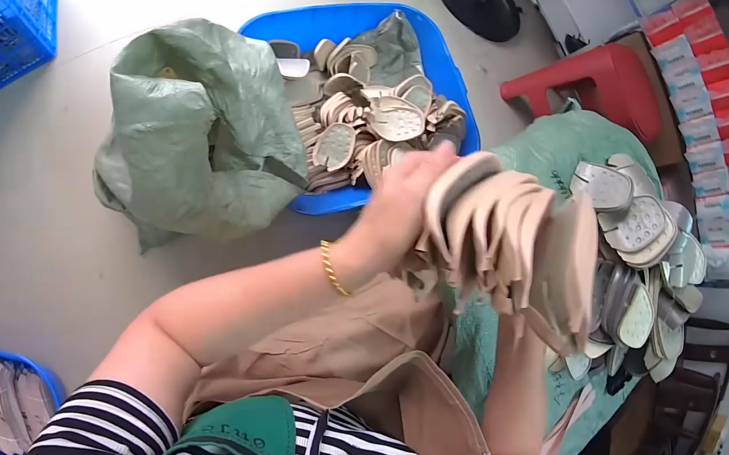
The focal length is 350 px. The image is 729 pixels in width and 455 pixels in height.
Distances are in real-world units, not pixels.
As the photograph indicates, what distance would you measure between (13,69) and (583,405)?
1.701 meters

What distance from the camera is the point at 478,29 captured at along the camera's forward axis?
3.640ft

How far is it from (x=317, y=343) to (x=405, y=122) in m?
0.553

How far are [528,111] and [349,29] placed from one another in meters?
0.697

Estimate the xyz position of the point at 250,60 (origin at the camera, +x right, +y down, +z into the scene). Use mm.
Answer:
(-204, -318, 579)

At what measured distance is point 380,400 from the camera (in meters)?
0.378

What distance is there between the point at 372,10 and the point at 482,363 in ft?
2.916

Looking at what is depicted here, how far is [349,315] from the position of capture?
0.458m

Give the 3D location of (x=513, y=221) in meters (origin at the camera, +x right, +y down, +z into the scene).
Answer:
(0.101, -0.004, 0.220)

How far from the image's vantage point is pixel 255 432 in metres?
0.188

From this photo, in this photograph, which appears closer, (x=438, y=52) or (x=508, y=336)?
(x=508, y=336)

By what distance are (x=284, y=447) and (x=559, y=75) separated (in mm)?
1176

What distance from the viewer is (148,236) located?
70.9 cm

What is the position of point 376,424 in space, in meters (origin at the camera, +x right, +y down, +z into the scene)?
(0.023, 0.241, 0.382)

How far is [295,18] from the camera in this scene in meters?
0.782

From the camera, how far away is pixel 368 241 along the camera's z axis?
0.249 meters

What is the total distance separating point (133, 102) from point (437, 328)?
1.625 feet

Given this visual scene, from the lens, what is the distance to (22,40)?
49.8 cm

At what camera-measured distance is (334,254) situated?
0.837ft
